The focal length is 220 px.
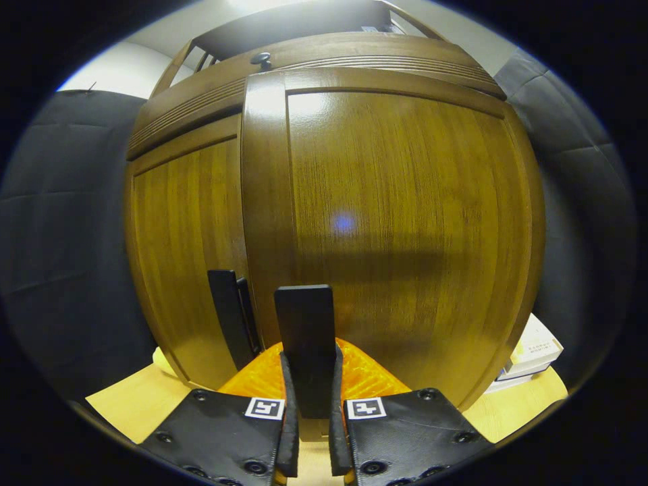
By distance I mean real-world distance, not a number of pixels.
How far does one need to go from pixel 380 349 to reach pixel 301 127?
0.19 meters

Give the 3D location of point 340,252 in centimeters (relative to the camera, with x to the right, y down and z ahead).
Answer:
(1.1, 0.7, 13.7)

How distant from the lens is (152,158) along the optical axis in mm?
162

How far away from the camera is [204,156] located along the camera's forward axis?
0.15 meters

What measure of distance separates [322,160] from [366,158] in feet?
0.09

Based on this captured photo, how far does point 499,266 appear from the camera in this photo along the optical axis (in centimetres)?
12.4

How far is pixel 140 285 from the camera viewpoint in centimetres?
20.3

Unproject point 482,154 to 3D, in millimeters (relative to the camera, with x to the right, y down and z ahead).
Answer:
(118, -75, 116)

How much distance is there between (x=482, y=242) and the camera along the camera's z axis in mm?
125

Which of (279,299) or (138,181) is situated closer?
(279,299)

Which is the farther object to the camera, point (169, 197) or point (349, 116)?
point (169, 197)

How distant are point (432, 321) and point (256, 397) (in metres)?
0.13

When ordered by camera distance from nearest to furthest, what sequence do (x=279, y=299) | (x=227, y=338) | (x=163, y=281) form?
(x=279, y=299)
(x=227, y=338)
(x=163, y=281)

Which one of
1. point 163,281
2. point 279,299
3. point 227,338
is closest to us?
point 279,299

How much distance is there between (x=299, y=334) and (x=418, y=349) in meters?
0.11

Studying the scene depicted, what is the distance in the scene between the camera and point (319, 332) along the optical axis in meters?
0.10

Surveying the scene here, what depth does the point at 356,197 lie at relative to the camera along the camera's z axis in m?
0.13

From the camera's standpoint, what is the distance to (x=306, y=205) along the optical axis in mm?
134

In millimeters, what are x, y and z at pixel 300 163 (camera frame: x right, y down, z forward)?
(-14, -58, 131)

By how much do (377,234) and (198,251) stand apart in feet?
0.49

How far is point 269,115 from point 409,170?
0.337 ft

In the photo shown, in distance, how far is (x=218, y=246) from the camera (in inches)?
6.41

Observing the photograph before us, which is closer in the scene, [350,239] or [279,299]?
[279,299]
